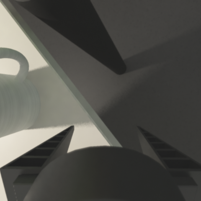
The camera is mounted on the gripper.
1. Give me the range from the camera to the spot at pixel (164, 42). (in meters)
0.907
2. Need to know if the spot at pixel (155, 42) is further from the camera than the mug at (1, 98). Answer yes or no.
yes
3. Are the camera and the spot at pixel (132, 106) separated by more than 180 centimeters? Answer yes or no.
no
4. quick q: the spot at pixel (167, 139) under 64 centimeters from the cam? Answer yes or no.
no
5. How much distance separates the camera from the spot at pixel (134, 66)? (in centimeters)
96.6
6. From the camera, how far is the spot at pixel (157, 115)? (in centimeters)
94.7
